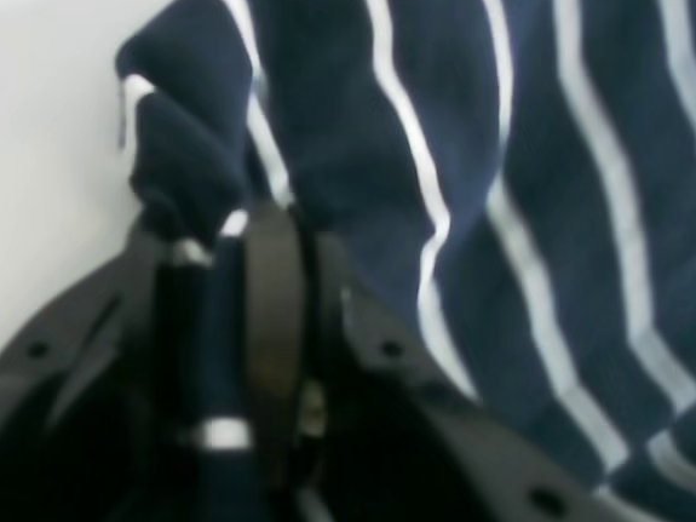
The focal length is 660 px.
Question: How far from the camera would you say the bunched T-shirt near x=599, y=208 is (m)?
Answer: Approximately 0.160 m.

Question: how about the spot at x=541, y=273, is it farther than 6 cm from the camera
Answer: Yes.

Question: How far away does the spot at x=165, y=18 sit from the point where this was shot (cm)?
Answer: Approximately 10.7 cm.

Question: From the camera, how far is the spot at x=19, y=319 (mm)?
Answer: Approximately 104 mm.

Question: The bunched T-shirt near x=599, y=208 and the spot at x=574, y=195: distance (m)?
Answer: Approximately 0.008 m.

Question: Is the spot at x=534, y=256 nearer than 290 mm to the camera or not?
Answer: Yes.

